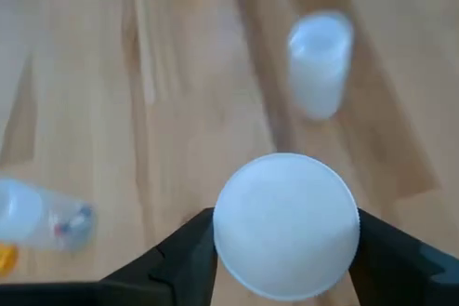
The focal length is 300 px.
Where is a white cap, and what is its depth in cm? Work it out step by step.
Position in the image: (287, 214)
Opposite edges: (286, 153), (286, 299)
Apparent size = 299 - 153 = 146 px
Actual size ≈ 4.3 cm
Depth = focal length * actual size / apparent size = 300 * 4.3 / 146 = 8.8 cm
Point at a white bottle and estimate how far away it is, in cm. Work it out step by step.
Position in the image: (322, 35)
Opposite edges: (288, 65), (349, 65)
Apparent size = 349 - 288 = 61 px
Actual size ≈ 3.3 cm
Depth = focal length * actual size / apparent size = 300 * 3.3 / 61 = 16.2 cm
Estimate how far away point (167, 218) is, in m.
0.195
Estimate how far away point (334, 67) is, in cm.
15.4
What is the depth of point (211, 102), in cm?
22.1
